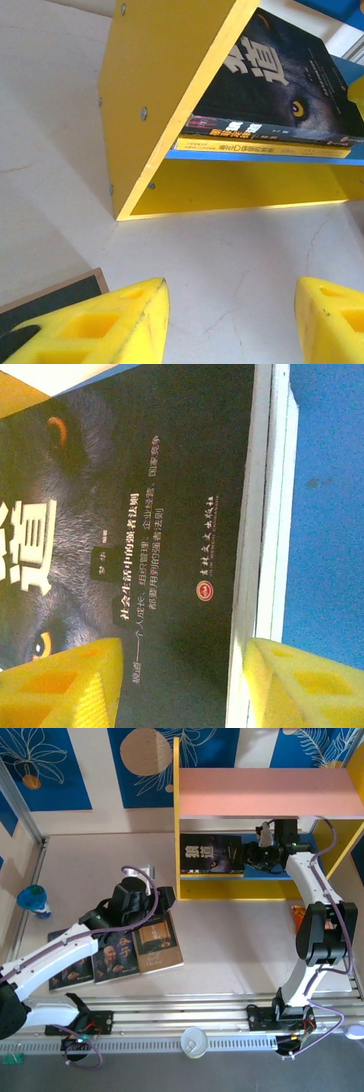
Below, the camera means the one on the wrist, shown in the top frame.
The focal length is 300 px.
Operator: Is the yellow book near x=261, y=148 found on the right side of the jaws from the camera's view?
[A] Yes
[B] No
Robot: A
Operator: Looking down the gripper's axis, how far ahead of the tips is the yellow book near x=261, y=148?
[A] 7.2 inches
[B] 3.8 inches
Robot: A
